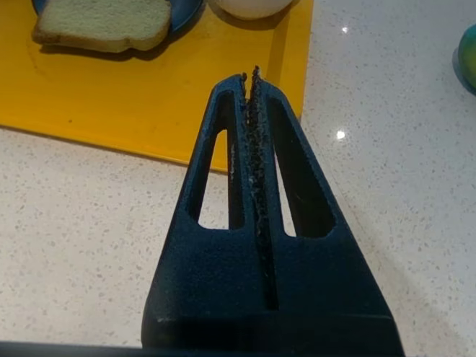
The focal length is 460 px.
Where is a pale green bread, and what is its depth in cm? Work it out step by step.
Pixel: (104, 16)
Opposite edges: (44, 7), (169, 24)
Size in pixels = √((169 - 44)² + (24 - 7)²) = 126 px
Real size ≈ 13.5 cm
Depth = focal length × real size / size in pixels = 460 × 13.5 / 126 = 49.3 cm
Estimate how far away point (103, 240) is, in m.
0.388
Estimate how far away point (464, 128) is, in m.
0.468
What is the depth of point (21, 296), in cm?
36.1
